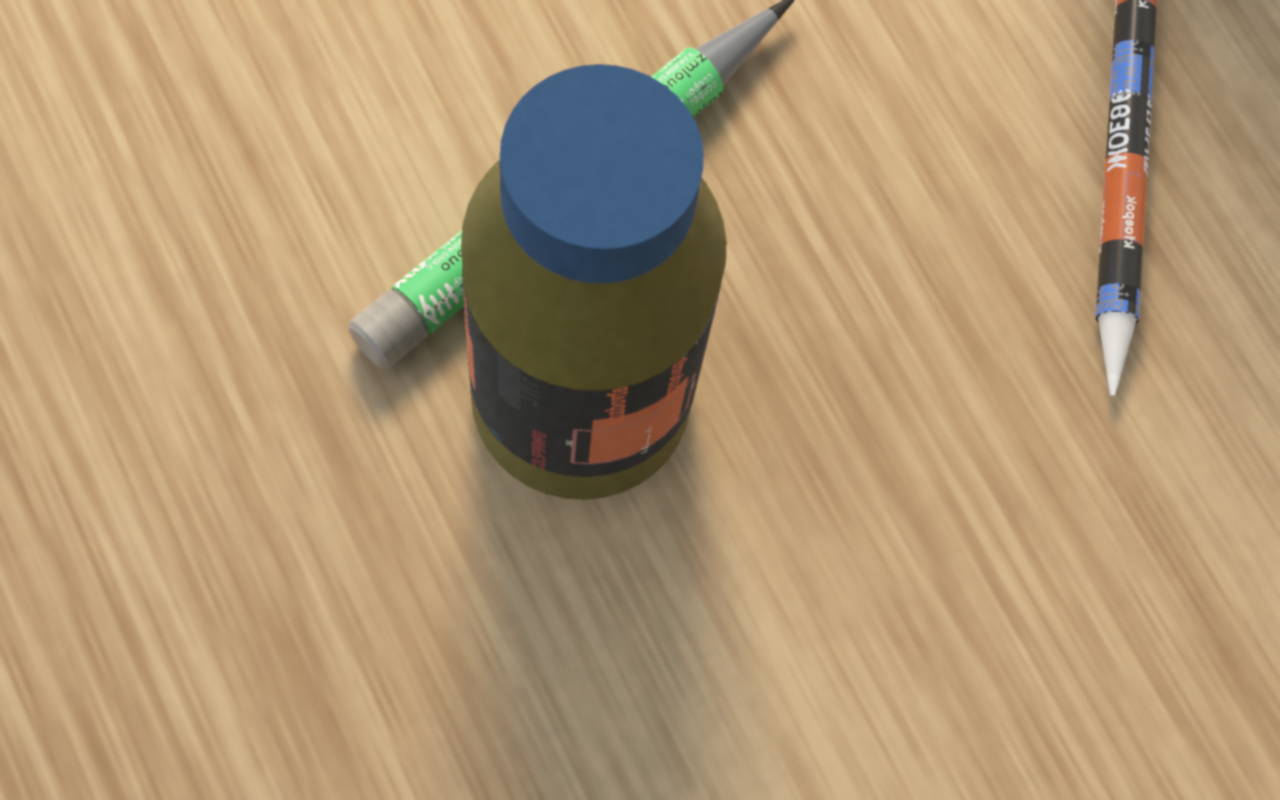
> Check if the bottle at pixel <590, 282> is closer to camera than the surface at <466, 185>. Return a boolean.
true
> In this picture, how far from the camera is the surface at <359, 345>? A rough figure will do.
39 centimetres
> Checking: how far is the surface at <728, 208> from my camera right now? A rough figure will do.
41 centimetres
> the depth at the surface at <303, 225>? A rough figure will do.
40 centimetres
